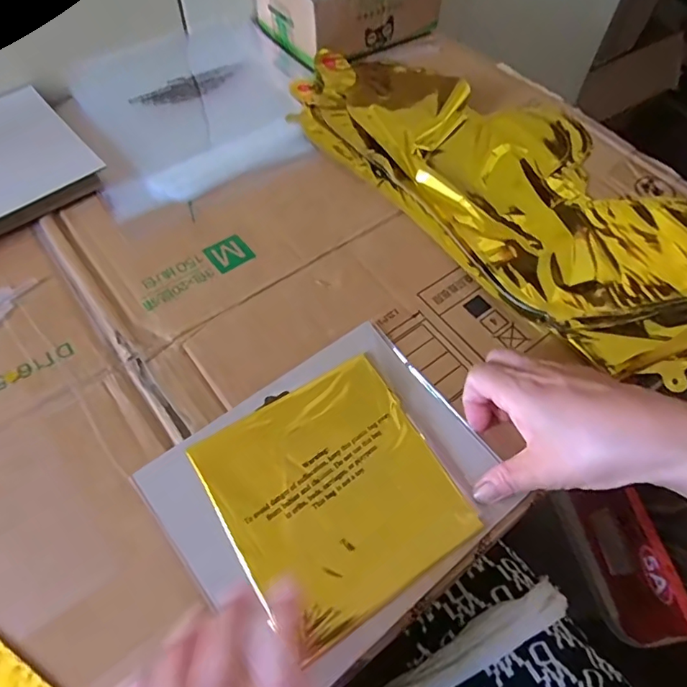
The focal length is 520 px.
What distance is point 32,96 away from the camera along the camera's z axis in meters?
0.525

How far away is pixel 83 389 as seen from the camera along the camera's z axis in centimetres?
36.5

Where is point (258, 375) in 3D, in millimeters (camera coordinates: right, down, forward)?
(-61, 23, 373)

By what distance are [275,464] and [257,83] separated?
1.439 ft

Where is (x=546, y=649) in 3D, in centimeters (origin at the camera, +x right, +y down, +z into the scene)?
(18.2, 27.4, 46.5)

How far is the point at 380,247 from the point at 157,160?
0.773ft

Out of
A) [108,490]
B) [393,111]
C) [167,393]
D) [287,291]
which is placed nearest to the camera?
[108,490]

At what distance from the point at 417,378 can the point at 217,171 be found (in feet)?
0.920

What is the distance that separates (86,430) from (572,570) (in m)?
0.651

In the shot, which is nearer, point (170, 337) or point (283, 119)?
point (170, 337)

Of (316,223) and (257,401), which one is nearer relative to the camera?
(257,401)

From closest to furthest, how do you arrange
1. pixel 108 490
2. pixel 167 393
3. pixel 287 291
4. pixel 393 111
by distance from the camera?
pixel 108 490, pixel 167 393, pixel 287 291, pixel 393 111

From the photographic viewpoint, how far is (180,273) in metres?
0.424

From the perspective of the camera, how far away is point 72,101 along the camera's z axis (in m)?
0.546

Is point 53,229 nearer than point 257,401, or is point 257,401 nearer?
point 257,401

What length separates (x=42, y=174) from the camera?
0.466 meters

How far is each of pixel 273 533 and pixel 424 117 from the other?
41.3cm

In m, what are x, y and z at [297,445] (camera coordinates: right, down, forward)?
(-0.030, 0.066, 0.339)

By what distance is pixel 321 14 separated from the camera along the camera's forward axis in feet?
1.829

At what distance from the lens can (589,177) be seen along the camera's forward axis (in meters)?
0.516

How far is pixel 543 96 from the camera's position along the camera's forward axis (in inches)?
22.50

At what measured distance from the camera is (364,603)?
0.297 metres

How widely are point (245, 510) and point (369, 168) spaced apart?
33.2cm
